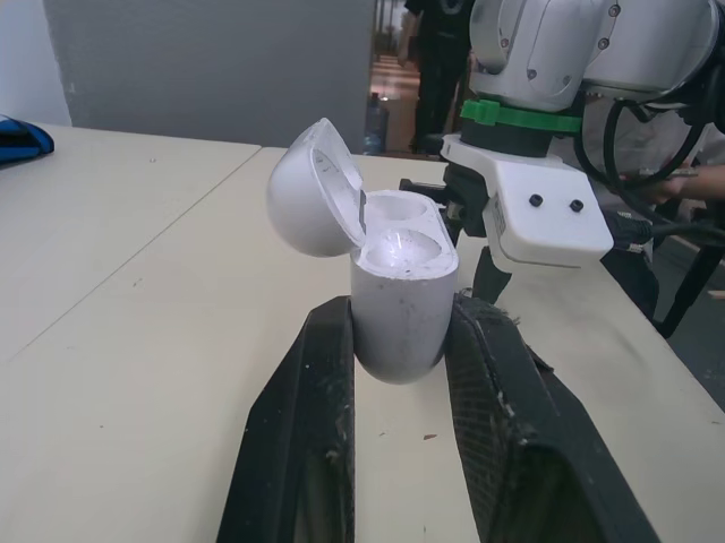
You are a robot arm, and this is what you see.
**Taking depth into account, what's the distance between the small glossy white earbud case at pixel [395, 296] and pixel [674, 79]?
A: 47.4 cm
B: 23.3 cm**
B

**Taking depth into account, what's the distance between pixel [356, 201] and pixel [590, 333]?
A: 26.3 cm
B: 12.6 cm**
A

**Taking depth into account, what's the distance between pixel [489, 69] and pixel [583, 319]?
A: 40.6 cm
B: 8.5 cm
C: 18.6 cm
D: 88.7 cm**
C

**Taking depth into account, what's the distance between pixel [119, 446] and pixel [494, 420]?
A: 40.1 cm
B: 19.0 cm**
B

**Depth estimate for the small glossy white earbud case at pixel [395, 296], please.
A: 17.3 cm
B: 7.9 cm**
B

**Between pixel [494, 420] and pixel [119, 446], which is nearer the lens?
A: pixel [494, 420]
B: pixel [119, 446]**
A

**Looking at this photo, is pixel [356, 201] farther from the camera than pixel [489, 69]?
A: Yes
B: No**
B

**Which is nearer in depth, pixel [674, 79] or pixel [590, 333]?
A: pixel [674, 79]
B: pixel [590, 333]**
A

